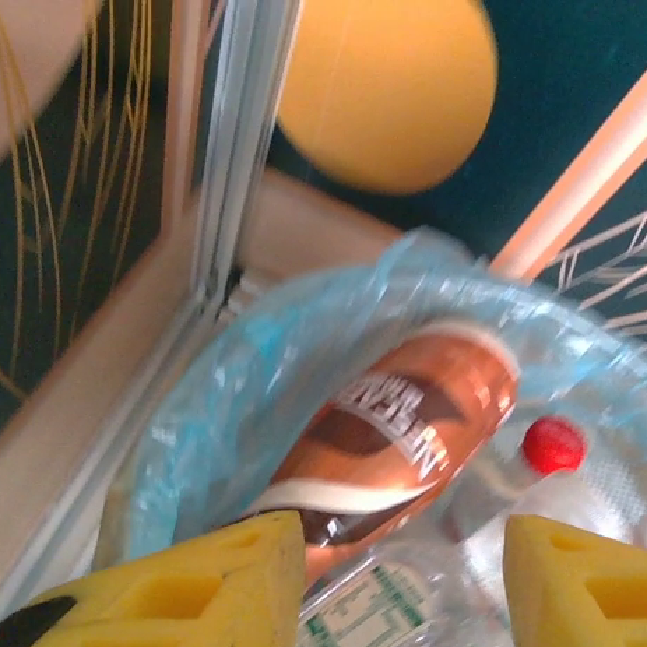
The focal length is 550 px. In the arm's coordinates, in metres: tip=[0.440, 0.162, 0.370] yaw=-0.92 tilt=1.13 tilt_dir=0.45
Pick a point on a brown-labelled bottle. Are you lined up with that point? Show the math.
Brown-labelled bottle: at (387, 443)
Going straight down, the gripper lands at: (284, 621)
Offset right in the image ≈ 0.029 m
Offset up in the image ≈ 0.058 m
Image right, in the arm's axes = (cos(yaw), sin(yaw)) = (cos(-0.92), sin(-0.92)) = (0.606, -0.796)
Image up, in the arm's axes = (-sin(yaw), cos(yaw)) = (0.796, 0.606)
Move = offset right × image right + offset up × image up = 0.029 × (0.606, -0.796) + 0.058 × (0.796, 0.606) = (0.064, 0.012) m
Goal = tip + move = (0.440, 0.162) + (0.064, 0.012) = (0.504, 0.174) m
Length of the move = √(0.064² + 0.012²) = 0.065 m
Lined up (within 0.02 m)? 0.065 ≥ 0.02, so no
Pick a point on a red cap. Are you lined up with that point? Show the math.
Red cap: at (555, 446)
Going straight down, the gripper lands at: (284, 621)
Offset right in the image ≈ 0.129 m
Offset up in the image ≈ 0.089 m
Image right, in the arm's axes = (cos(yaw), sin(yaw)) = (cos(-0.92), sin(-0.92)) = (0.606, -0.796)
Image up, in the arm's axes = (-sin(yaw), cos(yaw)) = (0.796, 0.606)
Move = offset right × image right + offset up × image up = 0.129 × (0.606, -0.796) + 0.089 × (0.796, 0.606) = (0.149, -0.049) m
Goal = tip + move = (0.440, 0.162) + (0.149, -0.049) = (0.589, 0.113) m
Length of the move = √(0.149² + (-0.049)²) = 0.157 m
Lined up (within 0.02 m)? 0.157 ≥ 0.02, so no
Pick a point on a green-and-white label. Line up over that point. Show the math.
Green-and-white label: at (380, 608)
Going straight down, the gripper lands at: (284, 621)
Offset right in the image ≈ 0.029 m
Offset up in the image ≈ 0.005 m
Image right, in the arm's axes = (cos(yaw), sin(yaw)) = (cos(-0.92), sin(-0.92)) = (0.606, -0.796)
Image up, in the arm's axes = (-sin(yaw), cos(yaw)) = (0.796, 0.606)
Move = offset right × image right + offset up × image up = 0.029 × (0.606, -0.796) + 0.005 × (0.796, 0.606) = (0.022, -0.020) m
Goal = tip + move = (0.440, 0.162) + (0.022, -0.020) = (0.462, 0.142) m
Length of the move = √(0.022² + (-0.020)²) = 0.030 m
Lined up already (within 0.02 m)? 0.030 ≥ 0.02, so no
